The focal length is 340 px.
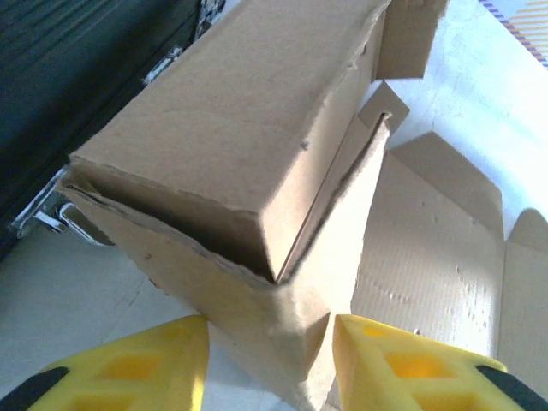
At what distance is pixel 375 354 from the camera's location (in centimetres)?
6.8

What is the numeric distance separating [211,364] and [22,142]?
126 mm

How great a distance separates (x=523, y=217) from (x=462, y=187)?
80 millimetres

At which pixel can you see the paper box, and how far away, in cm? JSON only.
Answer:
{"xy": [231, 128], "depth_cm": 5.7}

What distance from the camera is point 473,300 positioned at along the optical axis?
0.254 metres

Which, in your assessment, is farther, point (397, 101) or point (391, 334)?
point (397, 101)

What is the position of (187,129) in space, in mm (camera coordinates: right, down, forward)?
(-14, -13, 58)

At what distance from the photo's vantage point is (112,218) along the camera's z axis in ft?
0.205

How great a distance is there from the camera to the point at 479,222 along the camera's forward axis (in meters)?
0.291

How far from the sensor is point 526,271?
0.958 feet

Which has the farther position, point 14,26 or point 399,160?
point 399,160

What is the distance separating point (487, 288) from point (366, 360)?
253 millimetres

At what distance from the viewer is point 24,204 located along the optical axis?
125 mm

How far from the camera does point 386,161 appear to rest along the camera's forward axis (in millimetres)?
271

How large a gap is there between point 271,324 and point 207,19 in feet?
0.654

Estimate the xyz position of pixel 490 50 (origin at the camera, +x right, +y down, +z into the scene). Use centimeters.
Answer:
(28.9, -20.5, 43.4)

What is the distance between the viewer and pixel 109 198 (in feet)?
0.206

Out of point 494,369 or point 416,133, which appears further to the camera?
point 416,133
